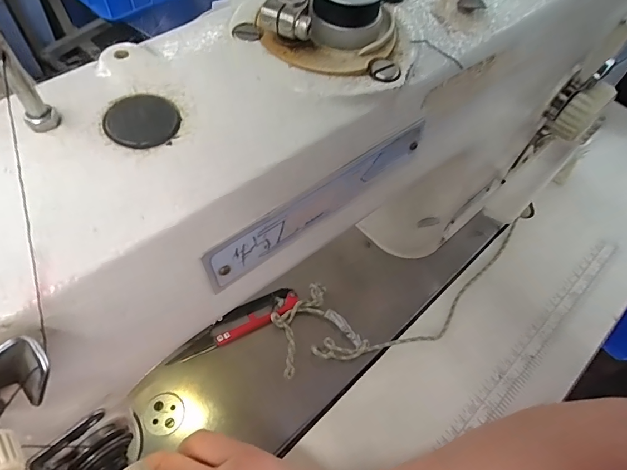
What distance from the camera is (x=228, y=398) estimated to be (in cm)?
29.2

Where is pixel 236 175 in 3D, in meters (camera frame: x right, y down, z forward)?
(-0.023, -0.018, 0.123)

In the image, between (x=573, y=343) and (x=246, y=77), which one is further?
(x=573, y=343)

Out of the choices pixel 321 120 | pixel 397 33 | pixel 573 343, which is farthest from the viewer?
pixel 573 343

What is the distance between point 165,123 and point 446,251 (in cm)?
33.1

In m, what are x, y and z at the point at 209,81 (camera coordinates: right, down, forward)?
(-0.033, -0.049, 0.133)

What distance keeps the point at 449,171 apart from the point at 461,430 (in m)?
0.184

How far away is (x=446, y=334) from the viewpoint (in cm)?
33.0

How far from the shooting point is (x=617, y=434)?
9.93 inches

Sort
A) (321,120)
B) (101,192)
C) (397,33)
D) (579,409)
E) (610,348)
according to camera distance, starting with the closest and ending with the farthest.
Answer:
1. (101,192)
2. (321,120)
3. (397,33)
4. (579,409)
5. (610,348)

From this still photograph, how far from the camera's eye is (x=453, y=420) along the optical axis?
0.297m

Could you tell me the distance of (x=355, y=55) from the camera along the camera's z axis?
0.479 feet

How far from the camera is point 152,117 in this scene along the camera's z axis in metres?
0.126

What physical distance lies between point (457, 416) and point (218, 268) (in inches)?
9.58

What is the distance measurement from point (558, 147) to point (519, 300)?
13.2 centimetres

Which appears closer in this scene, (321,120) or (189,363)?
(321,120)

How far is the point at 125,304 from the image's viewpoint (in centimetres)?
11.8

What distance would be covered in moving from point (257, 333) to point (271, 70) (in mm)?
219

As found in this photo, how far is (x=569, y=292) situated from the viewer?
35.8 cm

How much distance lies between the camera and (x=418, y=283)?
1.425ft

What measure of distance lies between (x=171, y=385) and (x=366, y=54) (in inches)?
10.05

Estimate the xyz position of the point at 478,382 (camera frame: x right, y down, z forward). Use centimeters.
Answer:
(12.4, 11.1, 31.2)

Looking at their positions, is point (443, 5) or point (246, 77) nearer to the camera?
point (246, 77)
